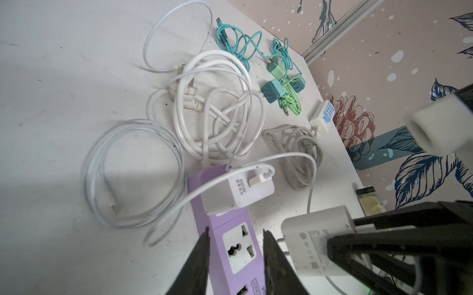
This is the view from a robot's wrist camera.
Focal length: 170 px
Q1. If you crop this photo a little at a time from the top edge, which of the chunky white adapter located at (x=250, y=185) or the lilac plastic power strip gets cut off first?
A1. The chunky white adapter

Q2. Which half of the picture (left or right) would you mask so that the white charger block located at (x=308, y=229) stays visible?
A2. Left

